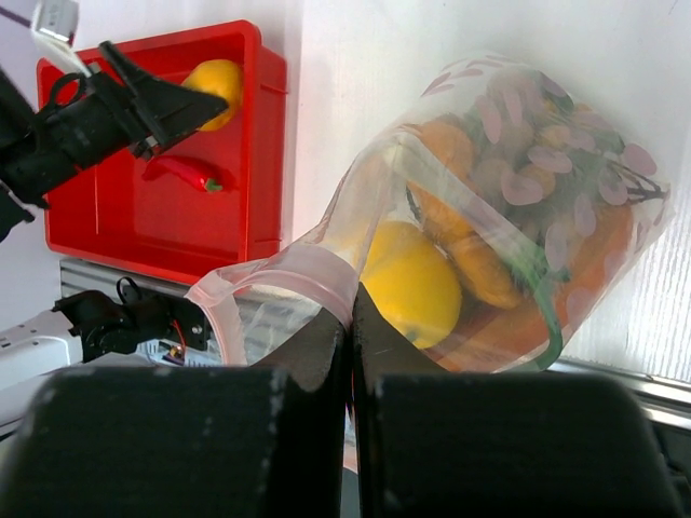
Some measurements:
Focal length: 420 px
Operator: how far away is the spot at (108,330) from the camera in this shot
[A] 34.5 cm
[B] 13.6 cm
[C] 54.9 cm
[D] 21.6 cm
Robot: C
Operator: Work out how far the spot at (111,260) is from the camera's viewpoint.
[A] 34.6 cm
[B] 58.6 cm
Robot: B
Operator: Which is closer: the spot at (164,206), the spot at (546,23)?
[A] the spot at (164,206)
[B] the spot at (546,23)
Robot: B
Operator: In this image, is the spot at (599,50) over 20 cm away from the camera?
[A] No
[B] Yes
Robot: B
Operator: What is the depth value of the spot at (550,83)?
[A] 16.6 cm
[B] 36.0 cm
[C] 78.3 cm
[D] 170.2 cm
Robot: B
